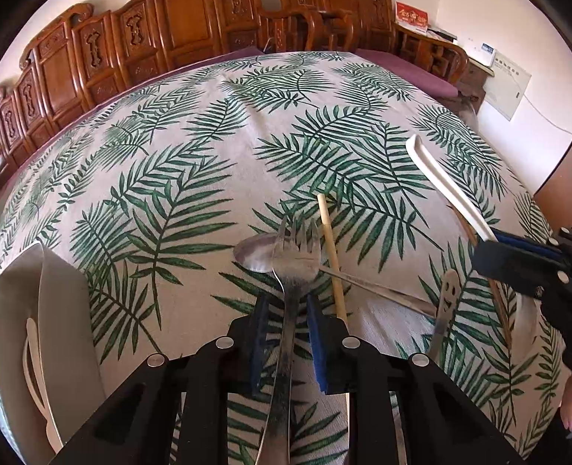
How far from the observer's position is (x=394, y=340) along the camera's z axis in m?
0.11

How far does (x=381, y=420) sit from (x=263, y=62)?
1.694 feet

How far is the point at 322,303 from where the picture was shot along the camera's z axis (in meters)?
0.13

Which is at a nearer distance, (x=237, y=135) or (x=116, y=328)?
(x=116, y=328)

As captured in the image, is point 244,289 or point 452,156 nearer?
point 244,289

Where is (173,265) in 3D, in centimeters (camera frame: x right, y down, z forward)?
(-7.6, 2.1, 14.0)

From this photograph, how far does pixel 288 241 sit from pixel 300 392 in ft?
0.29

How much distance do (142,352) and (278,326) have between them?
0.09 m

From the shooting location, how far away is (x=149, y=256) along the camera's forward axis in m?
0.14

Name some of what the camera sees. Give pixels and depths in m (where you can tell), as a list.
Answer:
- metal fork [294,257]: 0.131 m
- bamboo chopstick [331,249]: 0.144 m
- metal spoon [251,251]: 0.145 m
- grey utensil tray [61,298]
- small smiley-handled utensil [446,302]: 0.123 m

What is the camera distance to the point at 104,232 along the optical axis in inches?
6.04

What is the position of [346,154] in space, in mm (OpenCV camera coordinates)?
(56, -72, 198)

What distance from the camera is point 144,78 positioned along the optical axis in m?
0.72

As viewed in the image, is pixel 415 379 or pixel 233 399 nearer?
pixel 415 379

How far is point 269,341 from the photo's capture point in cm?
11.6

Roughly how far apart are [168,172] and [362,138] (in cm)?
19.4

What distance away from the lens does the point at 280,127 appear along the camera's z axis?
0.728 feet

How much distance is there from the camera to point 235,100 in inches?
10.27
